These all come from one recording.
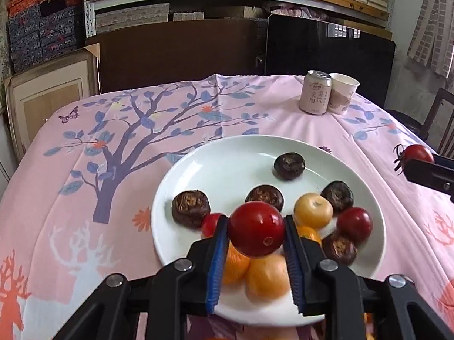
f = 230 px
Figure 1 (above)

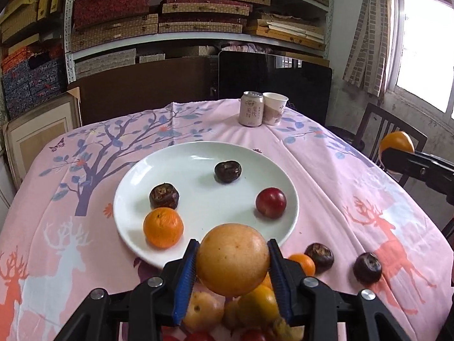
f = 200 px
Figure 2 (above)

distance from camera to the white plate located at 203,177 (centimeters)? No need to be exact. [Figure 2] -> From the lens, the white plate located at 203,177 is about 33 cm away.
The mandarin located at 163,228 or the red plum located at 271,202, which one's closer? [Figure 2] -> Between the red plum located at 271,202 and the mandarin located at 163,228, the lens is nearest to the mandarin.
